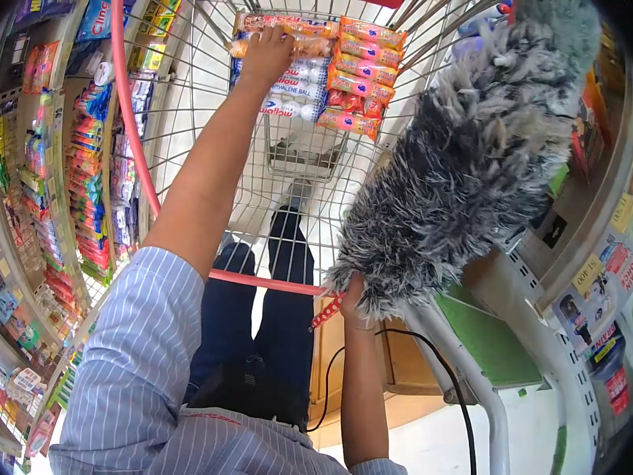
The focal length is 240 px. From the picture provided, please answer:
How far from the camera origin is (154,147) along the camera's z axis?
0.802 meters

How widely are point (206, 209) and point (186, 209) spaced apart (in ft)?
0.057

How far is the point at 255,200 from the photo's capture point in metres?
0.919

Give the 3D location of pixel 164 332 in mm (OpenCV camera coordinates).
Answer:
(-102, 64, 132)

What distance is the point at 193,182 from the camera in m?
0.187

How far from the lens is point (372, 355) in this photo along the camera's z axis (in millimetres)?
308

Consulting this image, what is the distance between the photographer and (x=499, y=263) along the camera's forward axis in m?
0.614

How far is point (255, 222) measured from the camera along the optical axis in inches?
33.66

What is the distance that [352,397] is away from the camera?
294mm

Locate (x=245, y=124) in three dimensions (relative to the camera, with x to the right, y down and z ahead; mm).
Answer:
(-84, -136, 261)

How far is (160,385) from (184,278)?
8.2 cm

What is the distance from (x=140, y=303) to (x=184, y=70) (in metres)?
1.014

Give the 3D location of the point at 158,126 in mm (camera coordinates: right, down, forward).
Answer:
(-636, -456, 762)

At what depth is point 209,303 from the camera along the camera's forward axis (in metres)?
0.475

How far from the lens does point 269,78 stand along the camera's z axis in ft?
1.054
